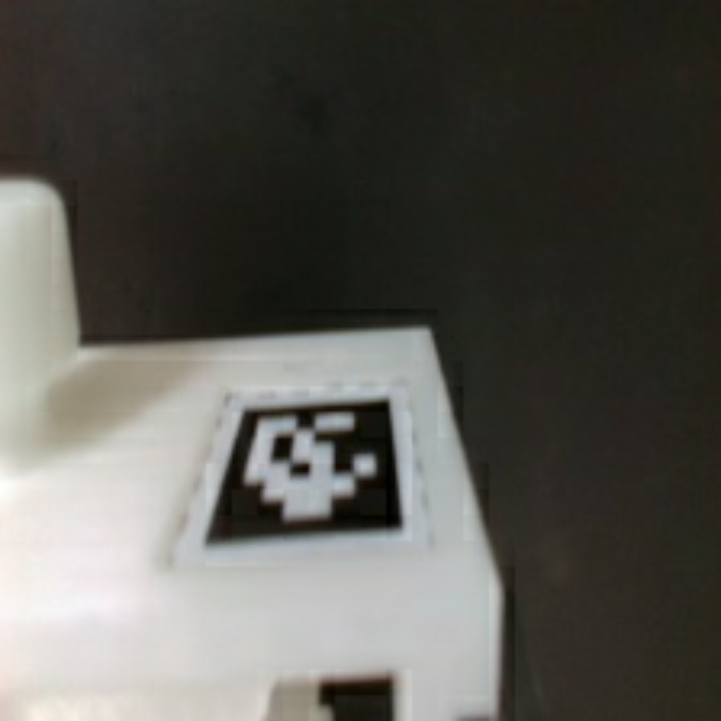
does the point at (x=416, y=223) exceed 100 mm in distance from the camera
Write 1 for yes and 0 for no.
1
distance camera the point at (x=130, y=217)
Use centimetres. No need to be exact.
about 14 cm
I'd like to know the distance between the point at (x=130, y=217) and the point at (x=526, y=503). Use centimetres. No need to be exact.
about 12 cm
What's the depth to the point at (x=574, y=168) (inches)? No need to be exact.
about 5 in
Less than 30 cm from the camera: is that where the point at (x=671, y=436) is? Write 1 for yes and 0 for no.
1
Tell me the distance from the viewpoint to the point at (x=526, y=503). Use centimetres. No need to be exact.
about 15 cm
